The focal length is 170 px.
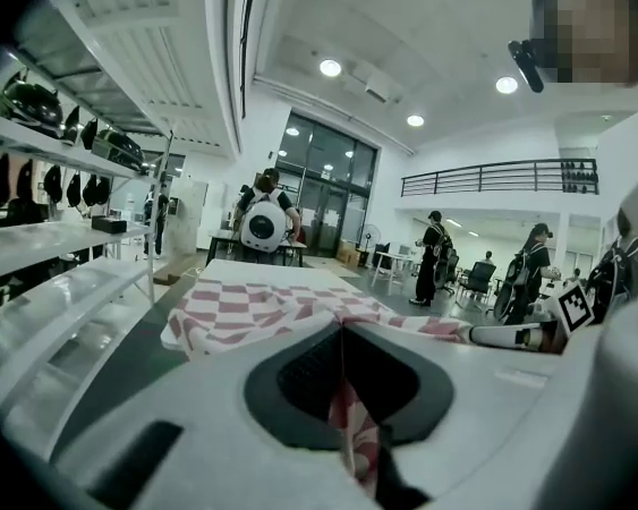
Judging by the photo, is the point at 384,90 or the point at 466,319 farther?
the point at 384,90

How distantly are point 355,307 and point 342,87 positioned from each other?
5.763 m

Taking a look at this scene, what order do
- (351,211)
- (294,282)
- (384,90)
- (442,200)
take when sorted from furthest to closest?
(351,211), (442,200), (384,90), (294,282)

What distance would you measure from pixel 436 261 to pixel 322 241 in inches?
142.77

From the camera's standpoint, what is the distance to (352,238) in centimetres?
597.2

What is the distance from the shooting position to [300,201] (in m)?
5.068

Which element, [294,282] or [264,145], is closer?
[294,282]

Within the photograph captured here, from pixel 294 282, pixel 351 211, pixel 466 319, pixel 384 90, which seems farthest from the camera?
pixel 351 211

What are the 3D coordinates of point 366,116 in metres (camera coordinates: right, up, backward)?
(1.517, 4.655, -4.524)

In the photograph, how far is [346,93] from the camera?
3.730 meters

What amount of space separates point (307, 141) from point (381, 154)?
8.831ft

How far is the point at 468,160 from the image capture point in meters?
3.442

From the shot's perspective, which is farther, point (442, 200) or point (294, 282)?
point (442, 200)

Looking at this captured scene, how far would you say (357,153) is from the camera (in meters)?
5.366

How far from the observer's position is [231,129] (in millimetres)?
2562

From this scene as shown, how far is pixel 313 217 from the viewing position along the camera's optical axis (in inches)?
209.19

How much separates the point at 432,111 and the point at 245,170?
5.797 m

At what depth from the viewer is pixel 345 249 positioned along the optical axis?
534.7 cm

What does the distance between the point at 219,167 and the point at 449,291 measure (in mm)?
6656

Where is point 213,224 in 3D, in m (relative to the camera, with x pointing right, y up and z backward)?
(-2.567, 0.687, -3.812)

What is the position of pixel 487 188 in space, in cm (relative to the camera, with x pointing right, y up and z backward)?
(436.8, 165.8, -301.4)

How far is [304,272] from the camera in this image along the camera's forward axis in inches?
38.40

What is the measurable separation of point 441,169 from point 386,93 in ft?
9.682
